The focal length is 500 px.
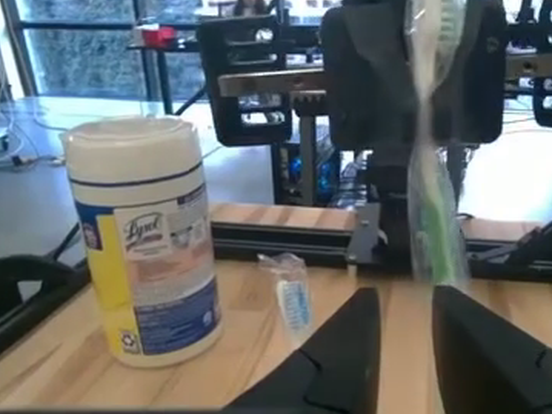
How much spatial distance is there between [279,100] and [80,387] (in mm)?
362

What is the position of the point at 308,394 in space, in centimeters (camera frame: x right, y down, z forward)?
(0.4, 2.3, 6.1)

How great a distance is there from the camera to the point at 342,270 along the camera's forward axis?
0.628 m

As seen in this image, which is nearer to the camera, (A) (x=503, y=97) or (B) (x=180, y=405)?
(A) (x=503, y=97)

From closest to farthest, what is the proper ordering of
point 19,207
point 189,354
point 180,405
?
point 180,405, point 189,354, point 19,207

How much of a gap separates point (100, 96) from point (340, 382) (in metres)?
5.622

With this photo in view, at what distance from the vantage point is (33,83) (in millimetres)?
5467

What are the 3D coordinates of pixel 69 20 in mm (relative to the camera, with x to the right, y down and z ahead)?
(-1909, -1760, 5149)

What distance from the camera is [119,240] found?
433mm

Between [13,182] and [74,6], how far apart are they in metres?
2.184

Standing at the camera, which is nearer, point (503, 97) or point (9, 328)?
point (503, 97)

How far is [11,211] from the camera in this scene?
127.89 inches

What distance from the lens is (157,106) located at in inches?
196.33

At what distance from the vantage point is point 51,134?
4.513 meters

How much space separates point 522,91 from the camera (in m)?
0.213

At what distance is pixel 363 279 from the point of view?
60.3 cm

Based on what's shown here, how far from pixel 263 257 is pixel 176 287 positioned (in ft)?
0.704

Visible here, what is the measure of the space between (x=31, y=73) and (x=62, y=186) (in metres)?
2.403

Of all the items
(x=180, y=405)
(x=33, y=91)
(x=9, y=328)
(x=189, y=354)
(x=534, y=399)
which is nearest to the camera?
(x=534, y=399)

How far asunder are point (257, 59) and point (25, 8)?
5.813 m

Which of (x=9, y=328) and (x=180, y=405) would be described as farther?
(x=9, y=328)

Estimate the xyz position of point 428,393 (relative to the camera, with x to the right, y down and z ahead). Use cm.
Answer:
(13.2, 16.3, 41.5)

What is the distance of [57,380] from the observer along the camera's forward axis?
0.482m
